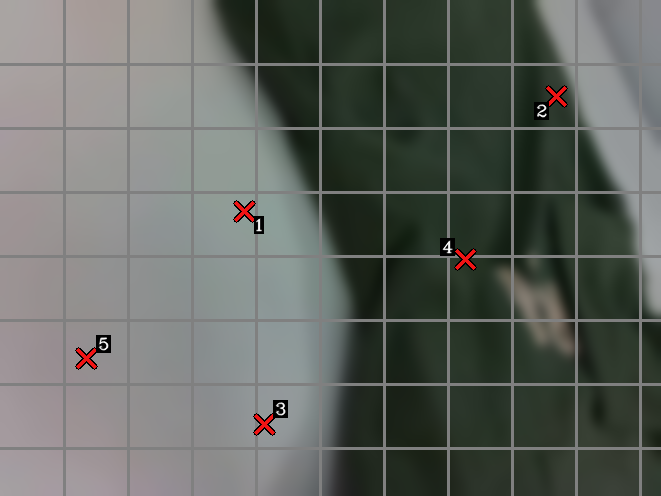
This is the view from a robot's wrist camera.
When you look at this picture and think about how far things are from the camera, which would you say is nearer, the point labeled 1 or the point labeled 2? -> The nearer one is the point labeled 1.
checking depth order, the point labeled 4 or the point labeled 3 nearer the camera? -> The point labeled 3 sits closer.
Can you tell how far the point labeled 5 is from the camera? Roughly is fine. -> Estimated at 180 millimeters.
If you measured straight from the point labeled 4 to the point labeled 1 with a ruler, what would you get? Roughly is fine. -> Just about 147 millimeters.
